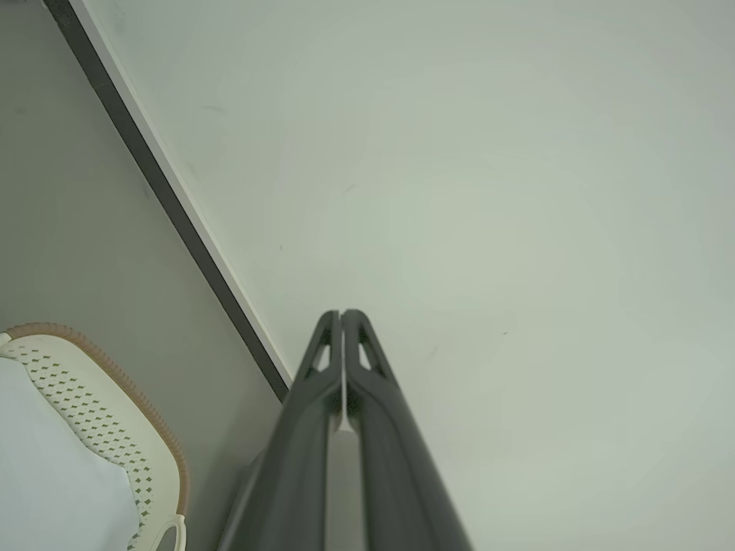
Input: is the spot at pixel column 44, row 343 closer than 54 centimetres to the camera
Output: yes
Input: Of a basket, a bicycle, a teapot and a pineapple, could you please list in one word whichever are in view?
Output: Basket
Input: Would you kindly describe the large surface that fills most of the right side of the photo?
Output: It is a plain, pale, smooth surface with a few faint marks.
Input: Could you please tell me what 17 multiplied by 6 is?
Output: 17 multiplied by 6 is 102.
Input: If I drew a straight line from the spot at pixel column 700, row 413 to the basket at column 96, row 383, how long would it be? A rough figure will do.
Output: 124 centimetres
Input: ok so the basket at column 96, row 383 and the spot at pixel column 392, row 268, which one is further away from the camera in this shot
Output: the spot at pixel column 392, row 268
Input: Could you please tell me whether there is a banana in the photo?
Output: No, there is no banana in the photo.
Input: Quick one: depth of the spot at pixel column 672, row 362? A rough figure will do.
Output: 84 centimetres
